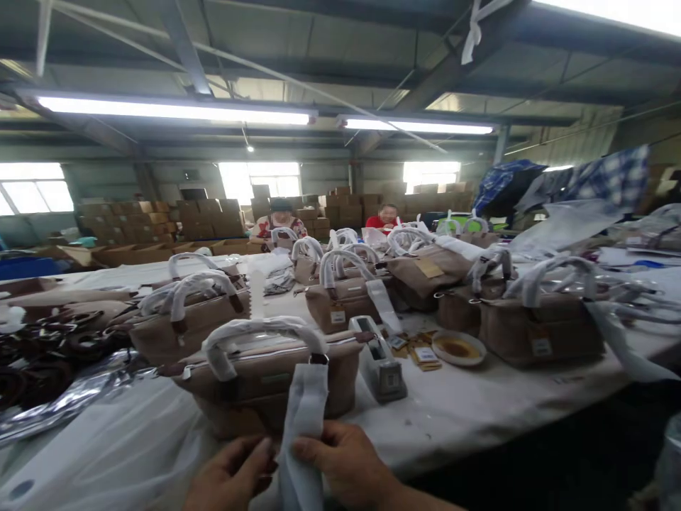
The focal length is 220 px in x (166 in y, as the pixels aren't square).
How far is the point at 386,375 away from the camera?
0.421 m

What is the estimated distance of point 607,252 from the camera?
129.0 cm

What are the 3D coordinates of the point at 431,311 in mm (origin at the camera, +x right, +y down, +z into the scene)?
(313, 258, 781)

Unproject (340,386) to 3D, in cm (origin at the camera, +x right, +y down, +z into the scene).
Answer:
(-0.1, 29.4, 37.1)

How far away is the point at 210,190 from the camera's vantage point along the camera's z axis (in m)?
6.626

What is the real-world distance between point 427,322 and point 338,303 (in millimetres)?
295

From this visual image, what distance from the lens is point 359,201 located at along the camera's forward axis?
7.220 metres

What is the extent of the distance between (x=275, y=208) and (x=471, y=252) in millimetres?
1552

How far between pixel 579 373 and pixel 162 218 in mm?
8238

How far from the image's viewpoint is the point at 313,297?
64.3 centimetres

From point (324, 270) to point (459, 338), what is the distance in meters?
0.432

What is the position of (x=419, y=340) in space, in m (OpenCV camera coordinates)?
(0.211, 0.305, 0.608)

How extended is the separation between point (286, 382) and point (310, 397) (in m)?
0.061

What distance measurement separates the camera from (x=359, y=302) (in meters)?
0.670

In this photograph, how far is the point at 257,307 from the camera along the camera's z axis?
28.7 centimetres

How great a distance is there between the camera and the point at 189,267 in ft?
2.927

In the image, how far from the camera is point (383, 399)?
434mm
